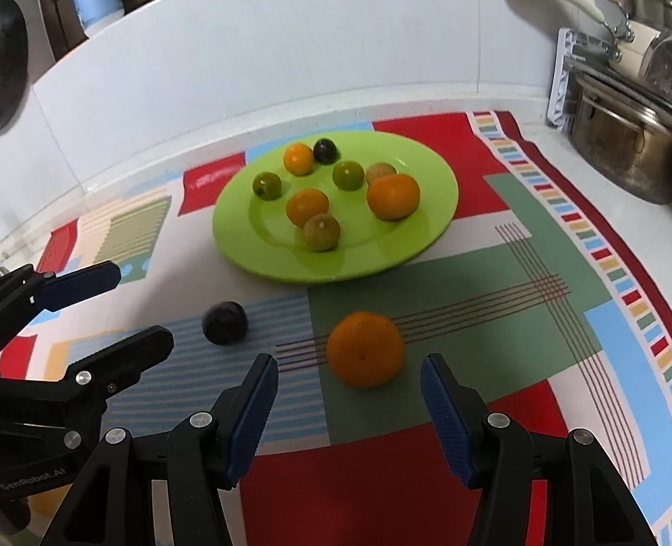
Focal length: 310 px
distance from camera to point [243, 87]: 31 cm
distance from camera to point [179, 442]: 6 cm
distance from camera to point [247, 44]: 27 cm
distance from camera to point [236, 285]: 23 cm
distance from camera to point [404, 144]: 30 cm
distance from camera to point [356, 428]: 15 cm
